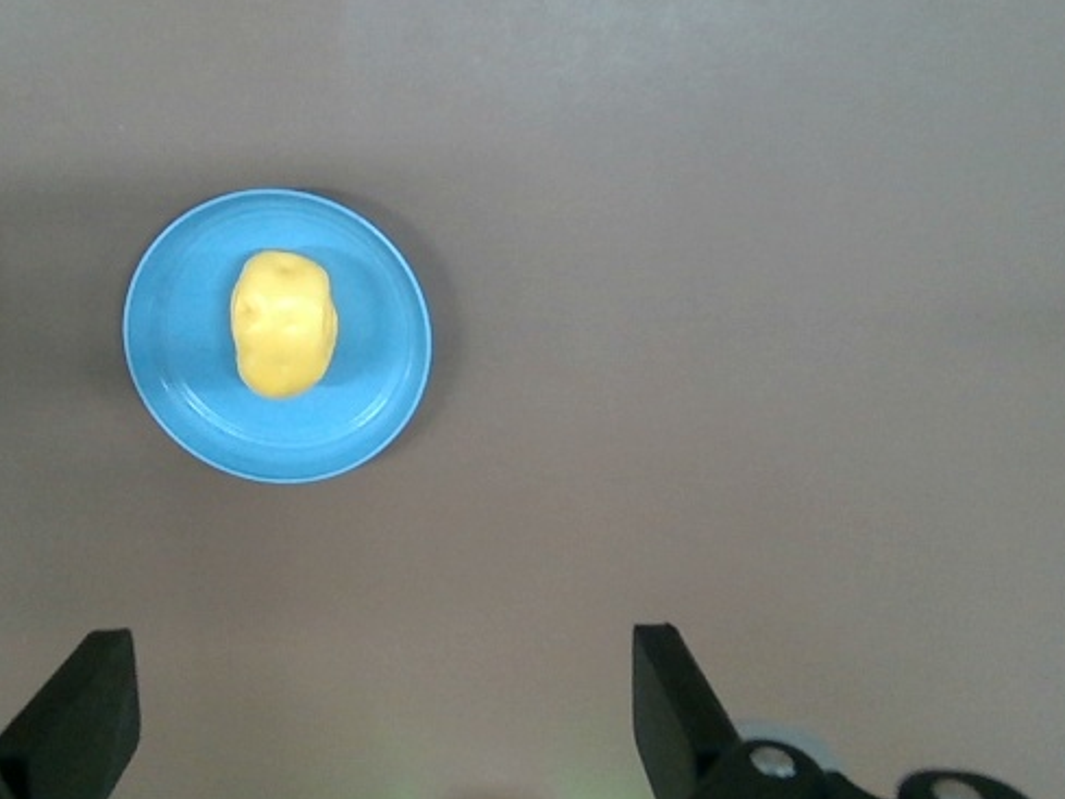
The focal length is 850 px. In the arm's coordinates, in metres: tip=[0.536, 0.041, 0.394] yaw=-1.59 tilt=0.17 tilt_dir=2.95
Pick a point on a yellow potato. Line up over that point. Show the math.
Yellow potato: at (284, 308)
Where the gripper would land: (435, 251)
Offset right in the picture ≈ -0.090 m
Offset up in the picture ≈ -0.023 m
Picture right, in the arm's axes = (cos(yaw), sin(yaw)) = (cos(-1.59), sin(-1.59)) = (-0.019, -1.000)
Picture up, in the arm's axes = (-sin(yaw), cos(yaw)) = (1.000, -0.019)
Move = offset right × picture right + offset up × picture up = -0.090 × (-0.019, -1.000) + (-0.023) × (1.000, -0.019) = (-0.021, 0.090) m
Goal = tip + move = (0.536, 0.041) + (-0.021, 0.090) = (0.515, 0.131) m
Length of the move = √((-0.021)² + 0.090²) = 0.092 m
Already lined up (within 0.02 m)? 0.092 ≥ 0.02, so no
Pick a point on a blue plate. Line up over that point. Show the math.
Blue plate: at (316, 434)
Where the gripper would land: (435, 251)
Offset right in the picture ≈ -0.083 m
Offset up in the picture ≈ -0.124 m
Picture right, in the arm's axes = (cos(yaw), sin(yaw)) = (cos(-1.59), sin(-1.59)) = (-0.019, -1.000)
Picture up, in the arm's axes = (-sin(yaw), cos(yaw)) = (1.000, -0.019)
Move = offset right × picture right + offset up × picture up = -0.083 × (-0.019, -1.000) + (-0.124) × (1.000, -0.019) = (-0.122, 0.085) m
Goal = tip + move = (0.536, 0.041) + (-0.122, 0.085) = (0.414, 0.126) m
Length of the move = √((-0.122)² + 0.085²) = 0.149 m
Already lined up (within 0.02 m)? 0.149 ≥ 0.02, so no
